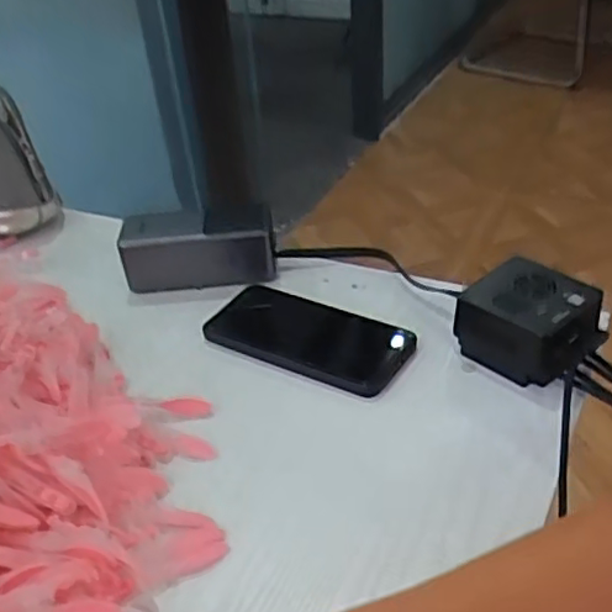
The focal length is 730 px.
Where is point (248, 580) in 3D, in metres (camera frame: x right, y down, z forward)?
(-0.033, 0.156, 0.397)

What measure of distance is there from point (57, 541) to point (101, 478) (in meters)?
0.05

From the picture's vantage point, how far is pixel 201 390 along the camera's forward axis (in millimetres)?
538

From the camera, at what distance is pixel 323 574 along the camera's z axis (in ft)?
1.30

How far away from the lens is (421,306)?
1.956 ft

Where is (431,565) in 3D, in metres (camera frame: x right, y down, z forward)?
(0.072, 0.149, 0.401)

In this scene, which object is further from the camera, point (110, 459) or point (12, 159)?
point (12, 159)

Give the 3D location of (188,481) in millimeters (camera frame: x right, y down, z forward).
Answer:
(-76, 113, 457)

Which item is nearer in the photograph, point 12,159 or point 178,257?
point 178,257

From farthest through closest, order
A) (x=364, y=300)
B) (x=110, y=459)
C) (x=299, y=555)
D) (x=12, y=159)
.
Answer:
(x=12, y=159)
(x=364, y=300)
(x=110, y=459)
(x=299, y=555)

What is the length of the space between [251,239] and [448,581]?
37.7 cm

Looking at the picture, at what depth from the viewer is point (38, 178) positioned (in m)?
0.72

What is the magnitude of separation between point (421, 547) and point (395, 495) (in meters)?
0.04

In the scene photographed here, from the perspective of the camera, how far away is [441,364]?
53.6 cm

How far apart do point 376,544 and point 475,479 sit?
0.270 feet

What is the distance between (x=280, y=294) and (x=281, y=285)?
0.040 feet

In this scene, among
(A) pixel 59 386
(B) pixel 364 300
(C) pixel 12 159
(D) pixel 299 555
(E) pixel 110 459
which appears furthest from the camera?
(C) pixel 12 159

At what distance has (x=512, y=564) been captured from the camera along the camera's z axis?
314 mm

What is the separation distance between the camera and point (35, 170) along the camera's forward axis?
28.13 inches

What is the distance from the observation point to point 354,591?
390 millimetres

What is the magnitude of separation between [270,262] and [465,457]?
0.26 m

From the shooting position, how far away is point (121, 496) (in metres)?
0.44

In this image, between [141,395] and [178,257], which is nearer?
[141,395]
